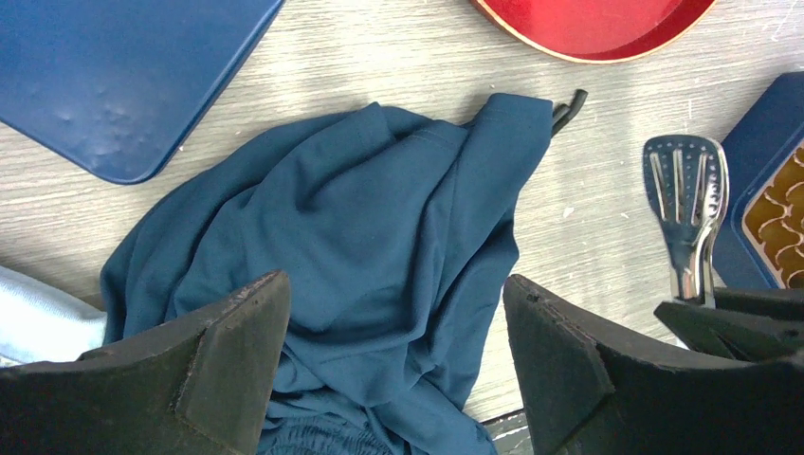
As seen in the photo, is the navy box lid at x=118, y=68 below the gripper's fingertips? No
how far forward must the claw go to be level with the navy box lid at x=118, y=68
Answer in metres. 0.139 m
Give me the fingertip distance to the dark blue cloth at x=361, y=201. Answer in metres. 0.118 m
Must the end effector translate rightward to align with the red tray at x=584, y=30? Yes
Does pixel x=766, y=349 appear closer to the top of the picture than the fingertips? No
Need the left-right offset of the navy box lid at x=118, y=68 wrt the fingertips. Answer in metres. Left by 0.161 m
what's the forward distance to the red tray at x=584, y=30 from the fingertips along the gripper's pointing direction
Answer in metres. 0.245 m
